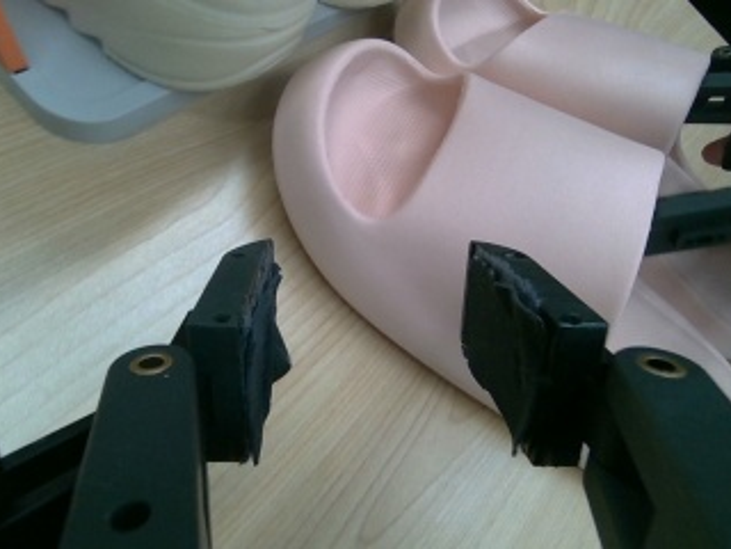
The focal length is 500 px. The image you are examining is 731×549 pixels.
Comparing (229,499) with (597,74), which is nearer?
(229,499)

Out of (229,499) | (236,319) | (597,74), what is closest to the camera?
(236,319)

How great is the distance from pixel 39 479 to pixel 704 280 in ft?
0.96

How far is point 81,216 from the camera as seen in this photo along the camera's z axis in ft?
0.54

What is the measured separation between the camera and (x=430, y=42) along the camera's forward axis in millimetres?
238

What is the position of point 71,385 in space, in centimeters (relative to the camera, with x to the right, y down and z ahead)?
(-9.0, 3.4, 14.4)

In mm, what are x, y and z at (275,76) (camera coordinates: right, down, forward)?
(-42, -91, 225)

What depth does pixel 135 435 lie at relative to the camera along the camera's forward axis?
5.8cm

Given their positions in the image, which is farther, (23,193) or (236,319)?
(23,193)

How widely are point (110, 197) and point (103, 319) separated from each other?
4.5 cm

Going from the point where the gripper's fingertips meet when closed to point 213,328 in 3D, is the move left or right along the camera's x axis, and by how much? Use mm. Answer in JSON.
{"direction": "left", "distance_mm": 23}

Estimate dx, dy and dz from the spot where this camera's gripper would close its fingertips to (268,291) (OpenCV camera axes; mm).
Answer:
(-19, 1, -16)

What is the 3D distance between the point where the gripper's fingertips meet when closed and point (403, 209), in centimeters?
6.2

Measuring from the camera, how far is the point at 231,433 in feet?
0.26

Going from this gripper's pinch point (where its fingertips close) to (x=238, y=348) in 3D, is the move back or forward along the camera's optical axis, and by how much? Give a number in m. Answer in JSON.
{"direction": "back", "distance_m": 0.037}

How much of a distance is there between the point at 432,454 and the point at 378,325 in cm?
5.2

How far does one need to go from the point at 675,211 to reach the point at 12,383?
0.758 ft

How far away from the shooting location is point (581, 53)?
8.69 inches

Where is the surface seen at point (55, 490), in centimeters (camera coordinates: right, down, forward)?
(-4.1, 2.9, 6.2)

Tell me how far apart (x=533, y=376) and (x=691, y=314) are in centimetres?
22.8

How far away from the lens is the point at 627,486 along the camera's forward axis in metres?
0.07

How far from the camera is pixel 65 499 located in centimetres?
6.2

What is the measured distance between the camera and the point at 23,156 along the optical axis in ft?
0.53

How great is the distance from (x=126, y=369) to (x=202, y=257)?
11.3 cm

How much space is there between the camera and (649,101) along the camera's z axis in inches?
8.42

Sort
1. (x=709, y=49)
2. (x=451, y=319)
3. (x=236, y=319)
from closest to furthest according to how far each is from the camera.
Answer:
(x=236, y=319) → (x=451, y=319) → (x=709, y=49)

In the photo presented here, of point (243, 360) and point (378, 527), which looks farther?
point (378, 527)
